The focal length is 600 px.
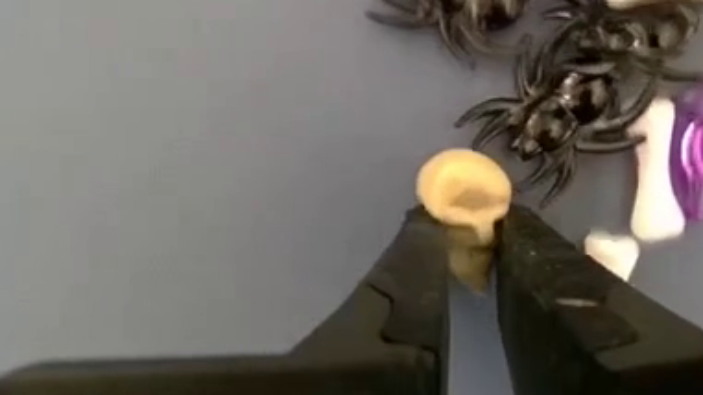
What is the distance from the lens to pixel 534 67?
10.3cm

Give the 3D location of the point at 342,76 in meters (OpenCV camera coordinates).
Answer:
(-0.002, -0.023, 0.112)

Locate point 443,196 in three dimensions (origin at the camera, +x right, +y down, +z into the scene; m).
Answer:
(0.015, 0.000, 0.099)

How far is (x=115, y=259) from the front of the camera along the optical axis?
120mm

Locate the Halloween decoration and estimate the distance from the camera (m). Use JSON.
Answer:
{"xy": [617, 54], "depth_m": 0.099}

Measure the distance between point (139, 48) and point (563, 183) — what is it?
0.084 m

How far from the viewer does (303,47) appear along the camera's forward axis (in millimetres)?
113

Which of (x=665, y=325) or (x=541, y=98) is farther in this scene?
(x=541, y=98)

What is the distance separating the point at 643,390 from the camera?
5.0cm

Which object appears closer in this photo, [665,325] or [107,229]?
[665,325]

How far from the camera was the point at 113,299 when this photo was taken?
0.121 meters

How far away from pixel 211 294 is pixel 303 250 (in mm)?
20

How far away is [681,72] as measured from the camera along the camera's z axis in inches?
3.94

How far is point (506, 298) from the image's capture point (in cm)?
9.1

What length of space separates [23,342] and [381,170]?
77 mm

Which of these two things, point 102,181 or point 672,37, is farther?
point 102,181

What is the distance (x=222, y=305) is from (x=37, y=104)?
0.054m

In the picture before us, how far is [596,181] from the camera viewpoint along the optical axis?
104mm
